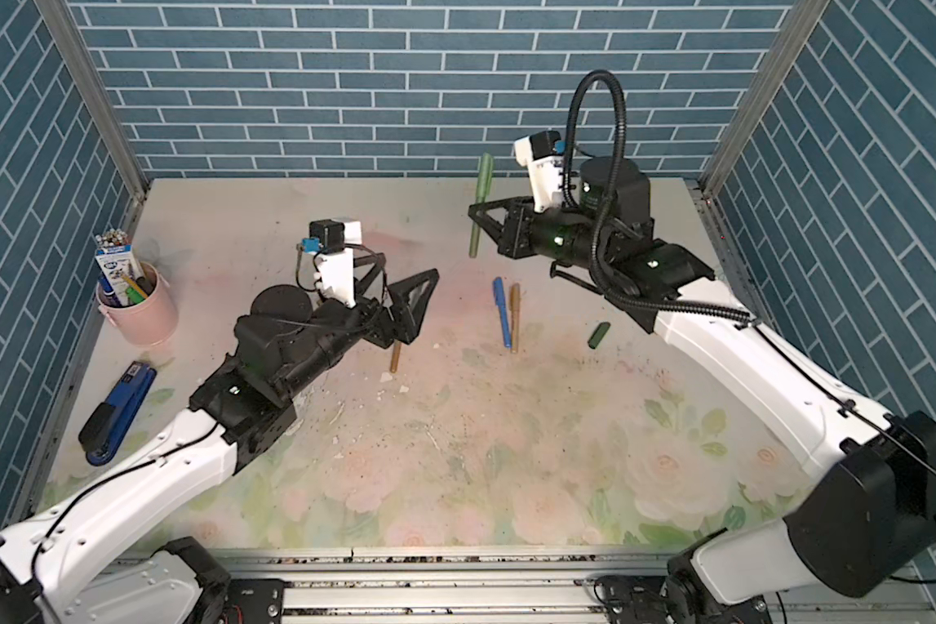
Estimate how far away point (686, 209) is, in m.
1.22
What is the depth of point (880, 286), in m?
0.83
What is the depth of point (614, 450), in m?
0.89
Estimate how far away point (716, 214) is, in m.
1.26
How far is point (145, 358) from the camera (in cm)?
98.3
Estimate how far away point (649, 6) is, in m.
0.97
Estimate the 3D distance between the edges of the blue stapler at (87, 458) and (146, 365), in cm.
14.8
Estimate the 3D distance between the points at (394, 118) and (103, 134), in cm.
55.2
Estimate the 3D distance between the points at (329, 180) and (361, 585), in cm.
74.8
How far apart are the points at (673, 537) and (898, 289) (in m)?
0.45
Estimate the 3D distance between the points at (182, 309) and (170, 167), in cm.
34.9
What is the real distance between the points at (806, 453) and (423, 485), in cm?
52.4
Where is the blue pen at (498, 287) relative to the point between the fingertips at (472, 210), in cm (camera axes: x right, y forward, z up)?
8.0, 29.6, -12.4
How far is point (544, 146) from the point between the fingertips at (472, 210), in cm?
13.4
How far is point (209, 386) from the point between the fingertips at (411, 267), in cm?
26.5
